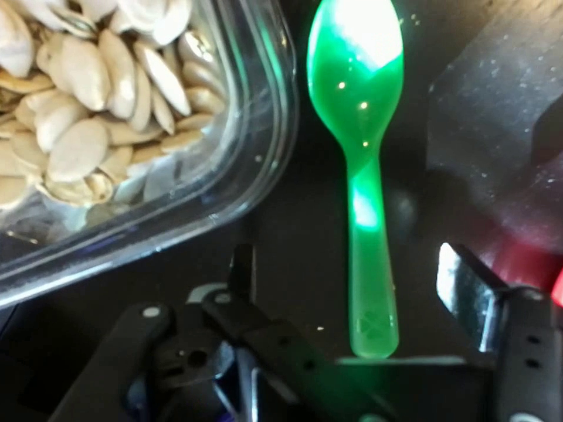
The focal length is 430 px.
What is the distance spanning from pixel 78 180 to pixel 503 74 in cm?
14.8

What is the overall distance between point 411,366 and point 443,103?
0.11 meters

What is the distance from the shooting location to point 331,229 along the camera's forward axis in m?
0.18

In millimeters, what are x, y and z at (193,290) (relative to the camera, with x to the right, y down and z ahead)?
(-40, 36, 193)

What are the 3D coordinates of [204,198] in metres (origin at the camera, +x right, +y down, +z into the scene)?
(-0.018, -0.003, 0.102)

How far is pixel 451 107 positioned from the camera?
0.537 ft

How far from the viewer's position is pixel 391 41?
145 mm

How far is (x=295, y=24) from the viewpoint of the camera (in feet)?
0.49

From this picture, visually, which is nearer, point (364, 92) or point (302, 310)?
point (364, 92)

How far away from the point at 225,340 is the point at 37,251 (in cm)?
5.3

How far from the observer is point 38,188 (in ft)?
0.38

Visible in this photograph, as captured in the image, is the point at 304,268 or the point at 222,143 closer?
the point at 222,143

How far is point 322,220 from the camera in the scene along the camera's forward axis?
0.18 meters

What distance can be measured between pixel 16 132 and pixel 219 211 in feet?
0.20

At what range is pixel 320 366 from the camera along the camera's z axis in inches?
3.39

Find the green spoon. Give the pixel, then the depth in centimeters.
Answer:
(373, 292), 18.4 centimeters

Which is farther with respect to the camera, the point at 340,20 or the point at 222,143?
the point at 340,20

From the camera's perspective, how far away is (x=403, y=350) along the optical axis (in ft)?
0.69
